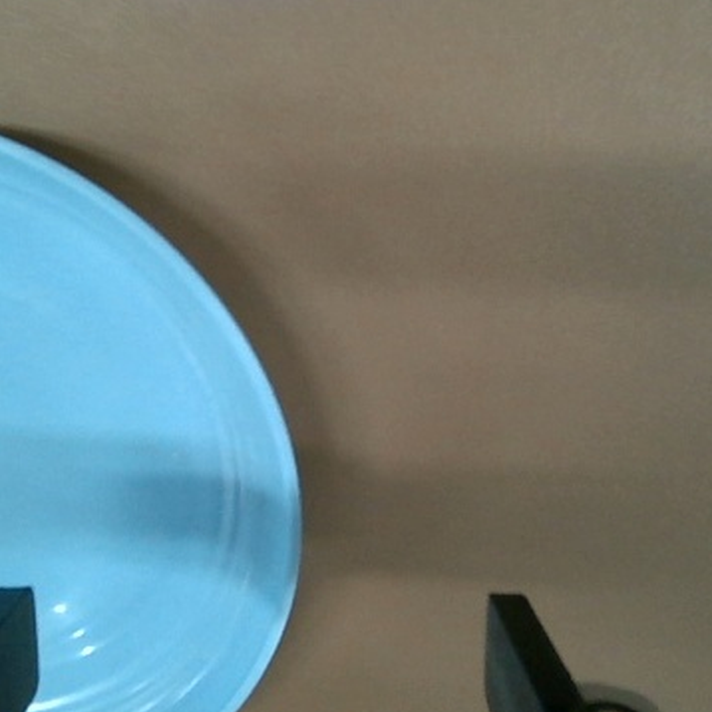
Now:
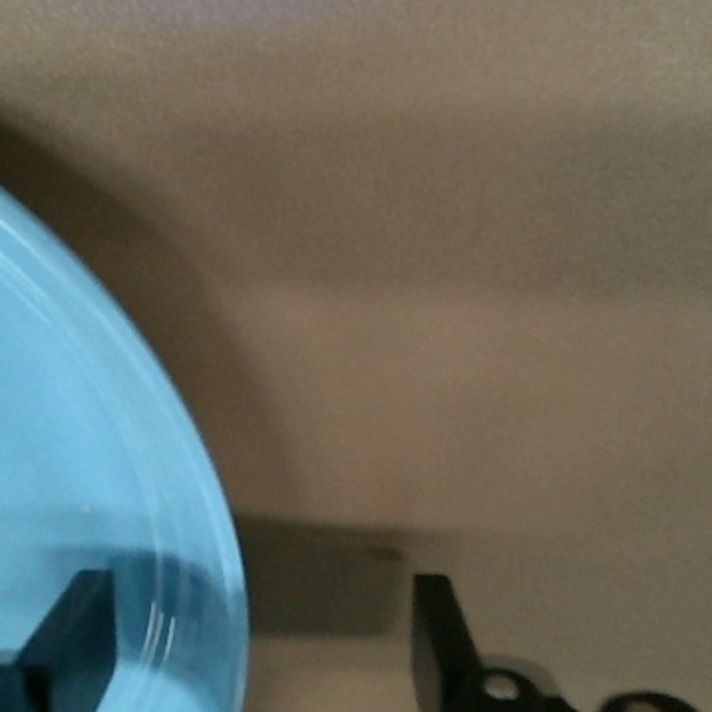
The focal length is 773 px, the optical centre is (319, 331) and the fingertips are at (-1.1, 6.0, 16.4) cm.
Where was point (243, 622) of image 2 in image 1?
[299, 531]
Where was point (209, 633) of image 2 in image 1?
[271, 542]
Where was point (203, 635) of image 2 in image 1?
[266, 545]
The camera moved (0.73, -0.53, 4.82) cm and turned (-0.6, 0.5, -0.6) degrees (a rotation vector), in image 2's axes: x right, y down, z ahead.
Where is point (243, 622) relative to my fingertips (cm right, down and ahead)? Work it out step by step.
Match in image 1: (299, 531)
Lens distortion: small
Corrected for the turn = (299, 531) rotated by (0.6, -0.5, 0.6) degrees = (290, 522)
Disparity in y = 522 - 622 = -100 px
Pixels from centre = 522 - 331 = 191 px
Depth = (focal length * move down - pixels from centre * move ahead) / disparity = (773 * (-0.53) - 191 * 4.82) / (-100) = (-409.69 - 920.62) / (-100) = -1330.31 / (-100) = 13.3 cm
Right of the camera = (x - centre x) * depth / focal length = (243 - 319) * 13.3 / 773 = -1.3 cm
Down from the camera = (y - centre y) * depth / focal length = (622 - 331) * 13.3 / 773 = 5.0 cm
From the fingertips = (right, down, depth) - fingertips = (-1.3, 5.0, 13.3) - (-1.1, 6.0, 16.4) = (-0.2, -1.0, -3.1) cm
Between the fingers? maybe
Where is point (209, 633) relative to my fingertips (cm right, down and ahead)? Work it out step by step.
Match in image 1: (271, 542)
Lens distortion: small
Corrected for the turn = (271, 542) rotated by (0.6, -0.5, 0.6) degrees = (262, 533)
Disparity in y = 533 - 633 = -100 px
Pixels from centre = 533 - 331 = 202 px
Depth = (focal length * move down - pixels from centre * move ahead) / disparity = (773 * (-0.53) - 202 * 4.82) / (-100) = (-409.69 - 973.64) / (-100) = -1383.33 / (-100) = 13.8 cm
Right of the camera = (x - centre x) * depth / focal length = (209 - 319) * 13.8 / 773 = -2.0 cm
Down from the camera = (y - centre y) * depth / focal length = (633 - 331) * 13.8 / 773 = 5.4 cm
From the fingertips = (right, down, depth) - fingertips = (-2.0, 5.4, 13.8) - (-1.1, 6.0, 16.4) = (-0.9, -0.6, -2.6) cm
Between the fingers? yes
